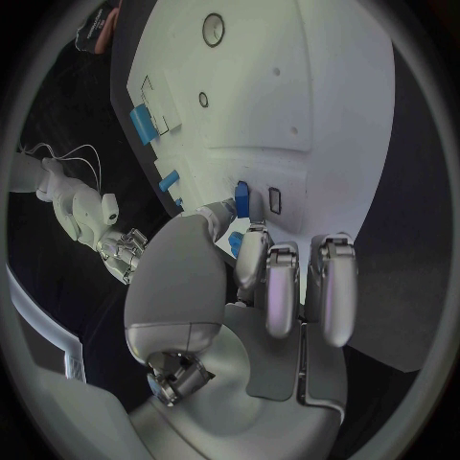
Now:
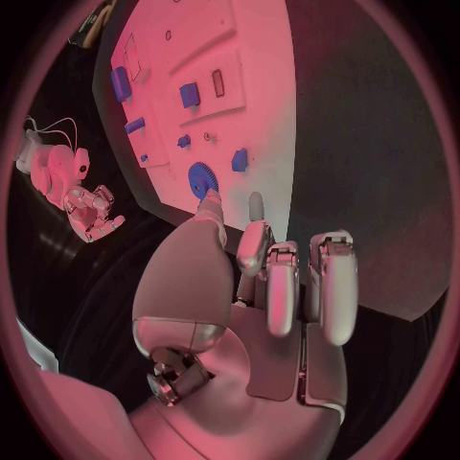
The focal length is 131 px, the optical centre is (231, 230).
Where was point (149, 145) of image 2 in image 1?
[184, 195]
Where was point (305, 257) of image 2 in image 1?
hidden
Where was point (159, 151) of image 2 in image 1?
[196, 205]
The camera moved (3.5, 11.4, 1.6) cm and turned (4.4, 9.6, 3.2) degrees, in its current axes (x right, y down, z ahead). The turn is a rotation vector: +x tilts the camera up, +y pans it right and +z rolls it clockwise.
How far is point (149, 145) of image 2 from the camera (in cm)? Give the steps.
Same point in image 1: (184, 195)
Lens distortion: too large to triangulate
Estimated depth: about 22.9 cm
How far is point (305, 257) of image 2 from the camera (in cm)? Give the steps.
Same point in image 1: hidden, so can't triangulate
Estimated depth: about 20.6 cm
